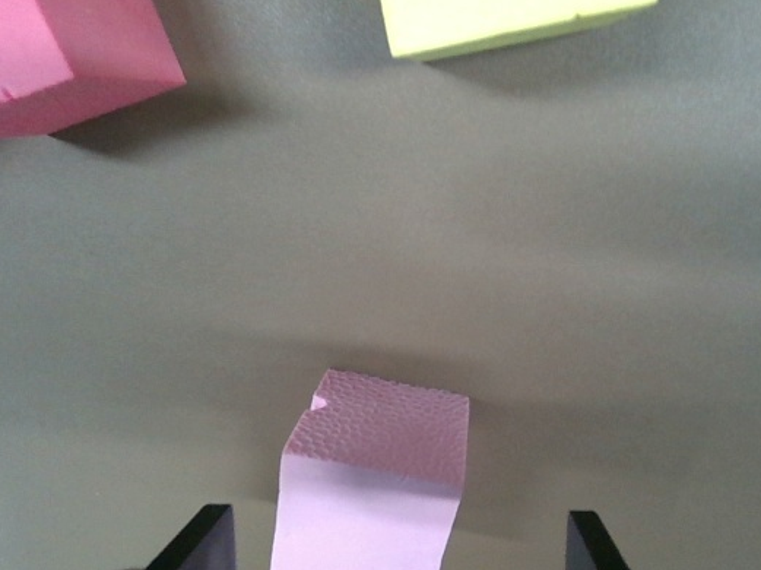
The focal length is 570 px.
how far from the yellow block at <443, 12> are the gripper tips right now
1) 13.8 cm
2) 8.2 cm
1)
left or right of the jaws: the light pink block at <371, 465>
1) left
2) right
1)
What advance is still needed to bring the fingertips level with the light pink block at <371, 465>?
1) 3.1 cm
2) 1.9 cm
2)
